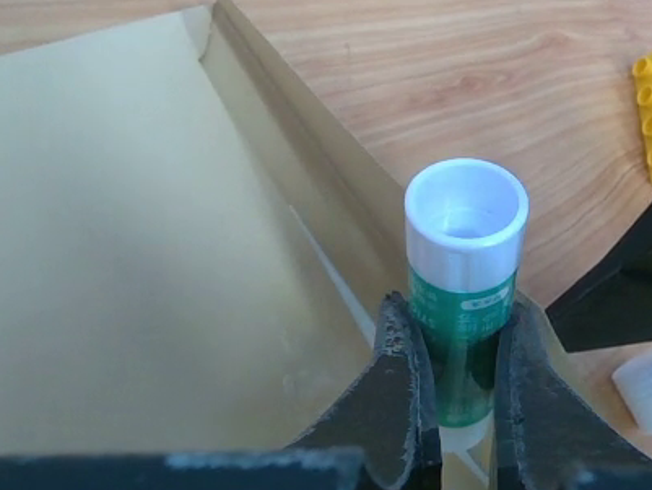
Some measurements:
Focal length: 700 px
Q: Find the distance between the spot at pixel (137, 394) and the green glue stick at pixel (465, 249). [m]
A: ~0.084 metres
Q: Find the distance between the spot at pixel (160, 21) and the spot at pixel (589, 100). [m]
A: ~0.170 metres
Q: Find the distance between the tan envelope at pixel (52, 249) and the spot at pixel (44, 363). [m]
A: ~0.024 metres
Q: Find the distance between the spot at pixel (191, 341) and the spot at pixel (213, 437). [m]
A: ~0.022 metres
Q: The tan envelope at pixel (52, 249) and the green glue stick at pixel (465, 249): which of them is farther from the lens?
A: The tan envelope
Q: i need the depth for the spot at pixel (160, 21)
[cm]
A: ~19.4 centimetres
